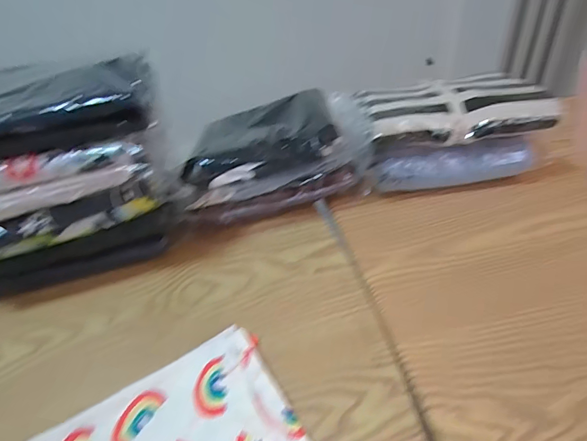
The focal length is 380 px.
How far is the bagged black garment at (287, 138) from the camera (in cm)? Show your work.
Opposite edges: (185, 162), (371, 145)
True size ≈ 27.2 cm
Size in the image = √((371 - 185)² + (162 - 145)²) = 187 px
Distance = focal length × true size / size in the image = 380 × 27.2 / 187 = 55.3 cm
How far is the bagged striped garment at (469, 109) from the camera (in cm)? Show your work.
Opposite edges: (371, 123), (556, 97)
True size ≈ 26.5 cm
Size in the image = √((556 - 371)² + (123 - 97)²) = 187 px
Distance = focal length × true size / size in the image = 380 × 26.5 / 187 = 53.9 cm
